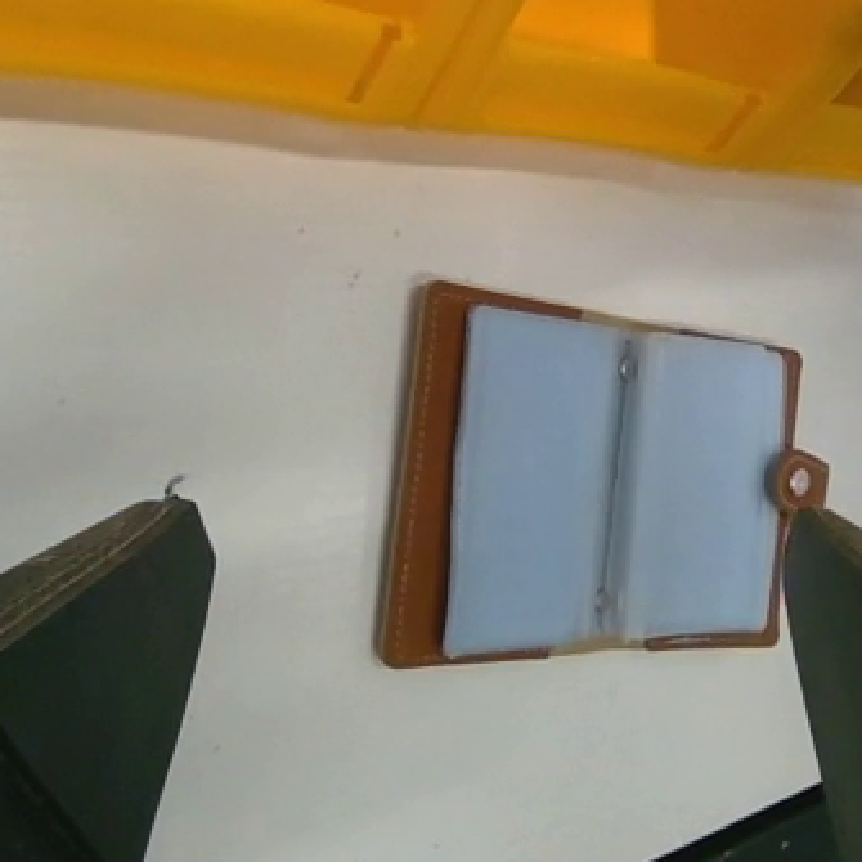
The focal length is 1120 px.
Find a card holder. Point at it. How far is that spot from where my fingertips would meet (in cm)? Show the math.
Where the fingertips would meet: pixel (492, 525), depth: about 14.9 cm
Card holder: pixel (605, 477), depth: about 33.9 cm
Forward = object depth - fingertip depth = 33.9 - 14.9 = 19.0 cm
Right of the fingertips: about 2.8 cm
Down from the fingertips: about 0.6 cm
Distance = sqrt(forward^2 + right^2 + down^2) = sqrt(19.0^2 + 2.8^2 + 0.6^2) = 19.2 cm
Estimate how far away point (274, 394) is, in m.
0.28
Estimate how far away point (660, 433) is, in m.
0.35
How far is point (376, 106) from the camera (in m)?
0.25
